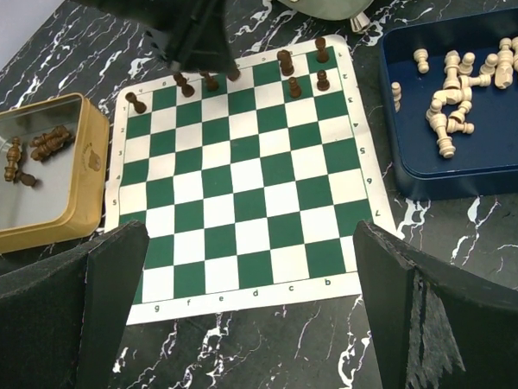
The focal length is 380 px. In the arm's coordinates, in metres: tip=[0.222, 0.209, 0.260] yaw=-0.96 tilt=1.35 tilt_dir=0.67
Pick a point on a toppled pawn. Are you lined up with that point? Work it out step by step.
Toppled pawn: at (130, 97)
Where the gripper would land if lowered straight down: (322, 314)
Offset right in the picture ≈ -0.229 m
Offset up in the picture ≈ 0.280 m
Picture right, in the arm's axes = (cos(yaw), sin(yaw)) = (cos(-0.96), sin(-0.96)) = (0.574, -0.819)
Picture up, in the arm's axes = (-sin(yaw), cos(yaw)) = (0.819, 0.574)
Move = offset right · picture right + offset up · picture up = -0.229 · (0.574, -0.819) + 0.280 · (0.819, 0.574) = (0.098, 0.348) m
Goal = tip + move = (0.222, 0.209) + (0.098, 0.348) = (0.320, 0.557) m
Distance to move = √(0.098² + 0.348²) = 0.362 m
Lined up (within 0.02 m)? 0.362 ≥ 0.02, so no
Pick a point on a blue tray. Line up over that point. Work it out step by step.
Blue tray: at (432, 176)
Where the gripper would land if lowered straight down: (322, 314)
Offset right in the picture ≈ 0.115 m
Offset up in the picture ≈ 0.108 m
Picture right, in the arm's axes = (cos(yaw), sin(yaw)) = (cos(-0.96), sin(-0.96)) = (0.574, -0.819)
Picture up, in the arm's axes = (-sin(yaw), cos(yaw)) = (0.819, 0.574)
Move = offset right · picture right + offset up · picture up = 0.115 · (0.574, -0.819) + 0.108 · (0.819, 0.574) = (0.154, -0.032) m
Goal = tip + move = (0.222, 0.209) + (0.154, -0.032) = (0.376, 0.177) m
Distance to move = √(0.154² + (-0.032)²) = 0.157 m
Already lined up (within 0.02 m)? 0.157 ≥ 0.02, so no
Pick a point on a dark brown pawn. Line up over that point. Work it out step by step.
Dark brown pawn: at (324, 86)
Where the gripper would land if lowered straight down: (322, 314)
Offset right in the picture ≈ 0.024 m
Offset up in the picture ≈ 0.266 m
Picture right, in the arm's axes = (cos(yaw), sin(yaw)) = (cos(-0.96), sin(-0.96)) = (0.574, -0.819)
Picture up, in the arm's axes = (-sin(yaw), cos(yaw)) = (0.819, 0.574)
Move = offset right · picture right + offset up · picture up = 0.024 · (0.574, -0.819) + 0.266 · (0.819, 0.574) = (0.232, 0.133) m
Goal = tip + move = (0.222, 0.209) + (0.232, 0.133) = (0.454, 0.342) m
Distance to move = √(0.232² + 0.133²) = 0.267 m
Already lined up (within 0.02 m)? 0.267 ≥ 0.02, so no
